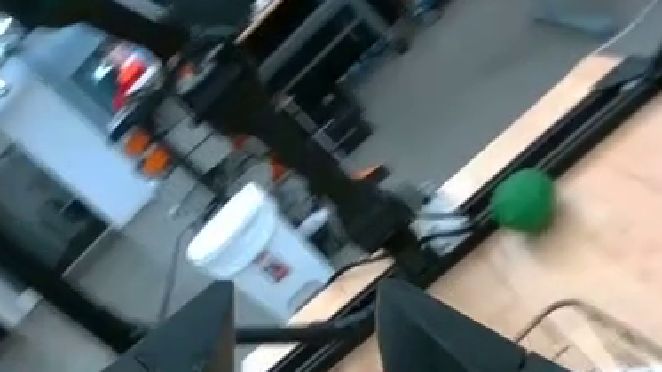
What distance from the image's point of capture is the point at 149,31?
0.526m

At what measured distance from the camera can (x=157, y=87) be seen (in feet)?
8.635

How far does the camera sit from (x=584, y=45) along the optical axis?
8.844 ft

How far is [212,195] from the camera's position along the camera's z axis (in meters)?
2.796

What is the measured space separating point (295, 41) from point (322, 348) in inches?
146.80

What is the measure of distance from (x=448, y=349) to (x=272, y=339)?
2.382ft

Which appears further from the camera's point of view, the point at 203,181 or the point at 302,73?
the point at 302,73

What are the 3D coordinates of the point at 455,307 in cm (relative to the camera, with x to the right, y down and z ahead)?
(14.8, 14.9, 72.4)

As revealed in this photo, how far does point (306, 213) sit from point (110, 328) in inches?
93.28

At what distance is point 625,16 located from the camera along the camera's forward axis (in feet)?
8.631

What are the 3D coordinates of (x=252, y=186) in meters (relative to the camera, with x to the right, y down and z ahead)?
(-0.364, 0.005, 2.609)

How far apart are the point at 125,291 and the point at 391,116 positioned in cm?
285.7

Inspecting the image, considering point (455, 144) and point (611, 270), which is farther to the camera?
point (455, 144)

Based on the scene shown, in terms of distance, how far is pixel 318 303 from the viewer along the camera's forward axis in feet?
3.080

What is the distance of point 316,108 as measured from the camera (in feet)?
14.089

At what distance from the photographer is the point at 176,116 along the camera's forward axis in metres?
2.716

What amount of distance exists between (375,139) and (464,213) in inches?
112.53

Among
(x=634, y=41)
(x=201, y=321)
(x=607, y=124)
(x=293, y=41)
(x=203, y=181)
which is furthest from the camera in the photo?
(x=293, y=41)

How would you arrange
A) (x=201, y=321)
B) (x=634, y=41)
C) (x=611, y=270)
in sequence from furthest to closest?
1. (x=634, y=41)
2. (x=611, y=270)
3. (x=201, y=321)

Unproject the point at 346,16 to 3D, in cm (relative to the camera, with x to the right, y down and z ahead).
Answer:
(9.8, -125.1, 434.3)

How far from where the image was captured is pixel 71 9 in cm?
41.2

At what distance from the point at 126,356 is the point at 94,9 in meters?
0.436
